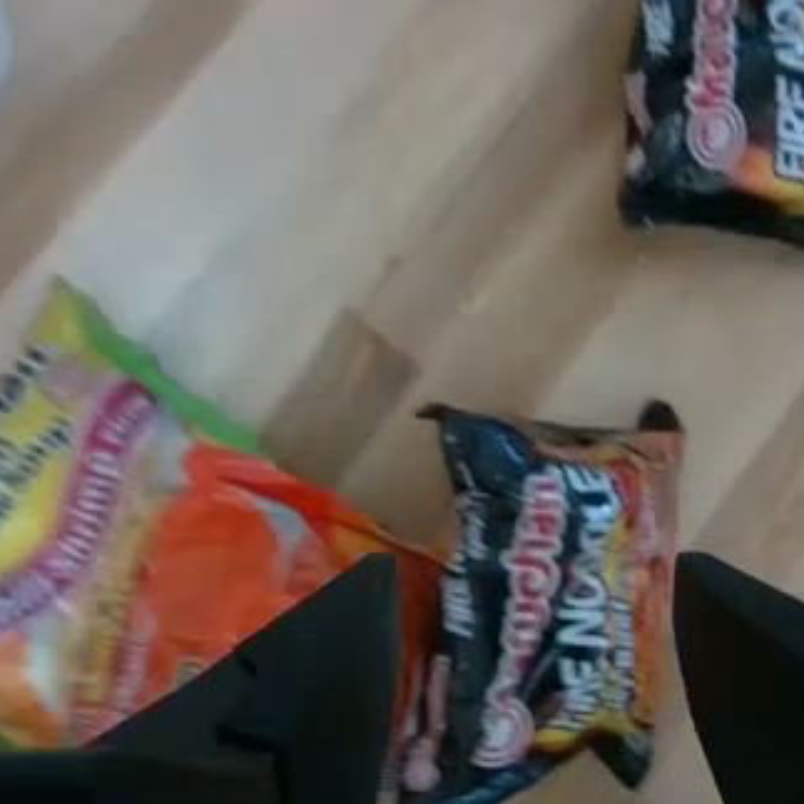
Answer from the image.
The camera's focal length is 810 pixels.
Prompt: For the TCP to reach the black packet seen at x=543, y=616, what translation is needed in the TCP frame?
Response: 1.4 cm to the right, 7.4 cm down and 11.4 cm forward in the gripper frame.

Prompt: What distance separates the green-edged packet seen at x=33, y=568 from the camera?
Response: About 24.0 cm from the camera.

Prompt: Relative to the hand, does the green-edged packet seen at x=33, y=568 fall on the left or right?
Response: Pretty sure it's left.

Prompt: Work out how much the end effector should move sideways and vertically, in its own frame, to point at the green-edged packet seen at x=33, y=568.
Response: The in-plane displacement from the gripper axis to the green-edged packet seen at x=33, y=568 amounts to 13.9 cm to the left and 6.0 cm down.

